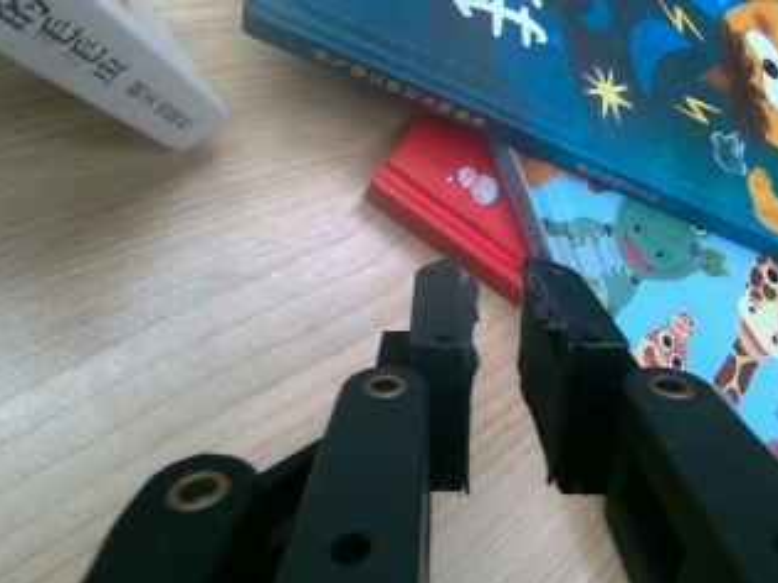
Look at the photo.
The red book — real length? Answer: 0.044 m
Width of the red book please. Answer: 0.030 m
